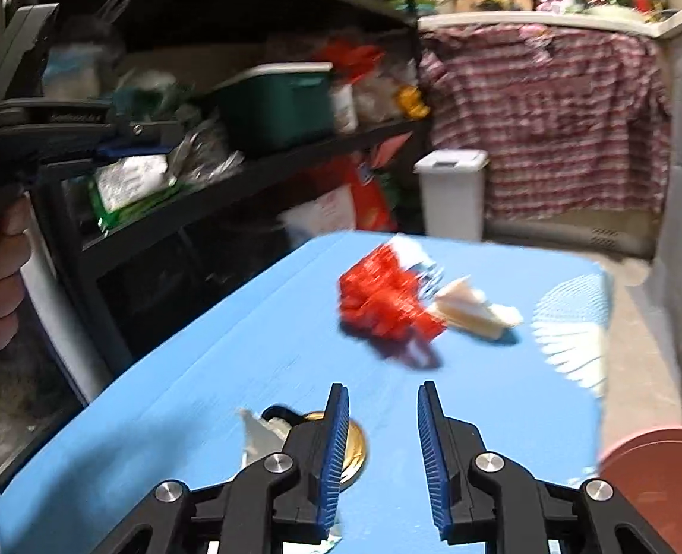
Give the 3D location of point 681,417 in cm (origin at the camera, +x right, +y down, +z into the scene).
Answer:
(65.9, 26.3, 43.6)

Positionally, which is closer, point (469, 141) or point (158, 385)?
point (158, 385)

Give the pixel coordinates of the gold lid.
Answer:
(352,446)

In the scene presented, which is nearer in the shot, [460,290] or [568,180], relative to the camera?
[460,290]

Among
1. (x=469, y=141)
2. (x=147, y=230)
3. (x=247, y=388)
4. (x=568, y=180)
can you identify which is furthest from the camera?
(x=469, y=141)

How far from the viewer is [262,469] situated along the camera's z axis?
7.0cm

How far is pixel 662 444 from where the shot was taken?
0.21 m

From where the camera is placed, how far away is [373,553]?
171mm

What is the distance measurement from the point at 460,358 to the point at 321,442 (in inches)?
10.30

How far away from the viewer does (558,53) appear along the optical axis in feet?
2.67

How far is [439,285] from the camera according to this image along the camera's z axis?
43.7 cm

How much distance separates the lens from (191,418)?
29.9cm

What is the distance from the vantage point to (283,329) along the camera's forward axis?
16.00 inches

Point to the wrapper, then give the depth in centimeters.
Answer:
(382, 298), 34.1 centimeters

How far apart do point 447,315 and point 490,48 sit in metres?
1.01

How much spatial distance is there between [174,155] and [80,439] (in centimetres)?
40.0

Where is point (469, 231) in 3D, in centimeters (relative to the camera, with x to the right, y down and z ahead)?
(39.1, -14.3, 106.8)

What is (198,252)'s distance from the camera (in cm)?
65.8

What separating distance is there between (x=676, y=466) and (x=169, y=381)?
20.93 inches
